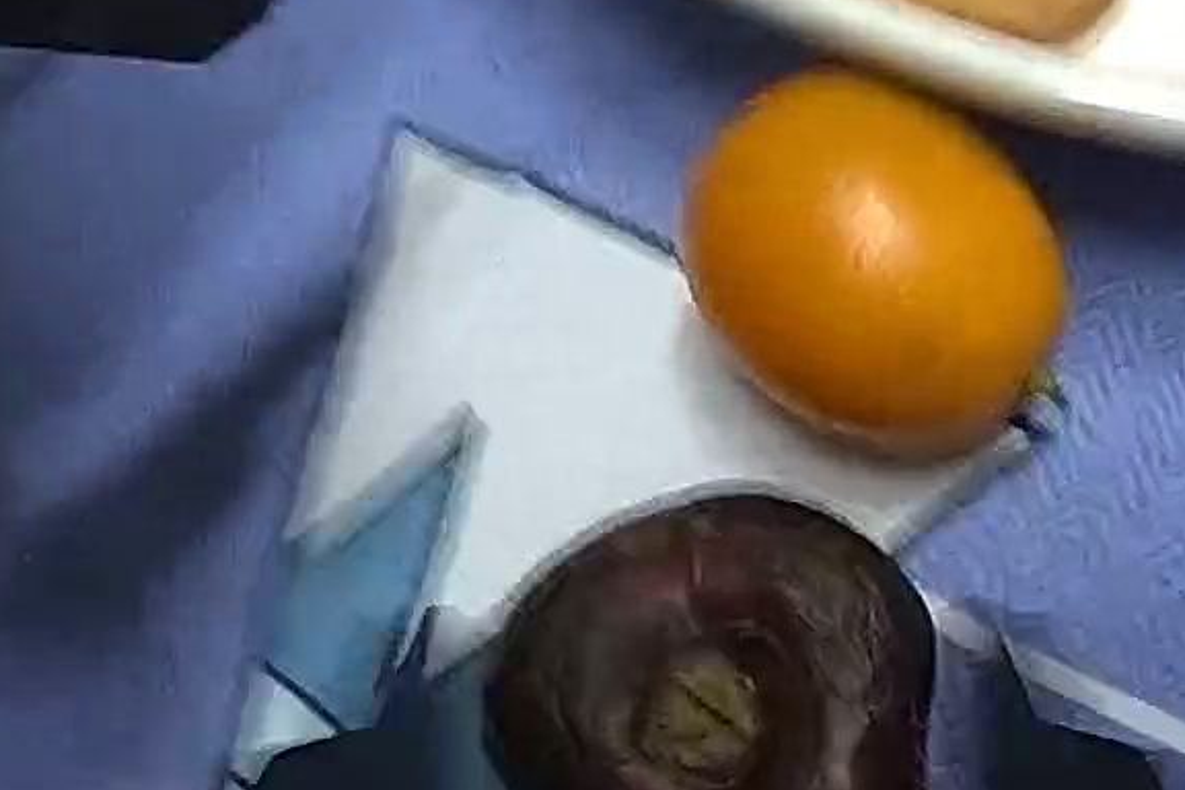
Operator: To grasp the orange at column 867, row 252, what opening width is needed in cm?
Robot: Approximately 3.9 centimeters.
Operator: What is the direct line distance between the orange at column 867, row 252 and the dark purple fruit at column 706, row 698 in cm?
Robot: Just about 4.3 centimeters.
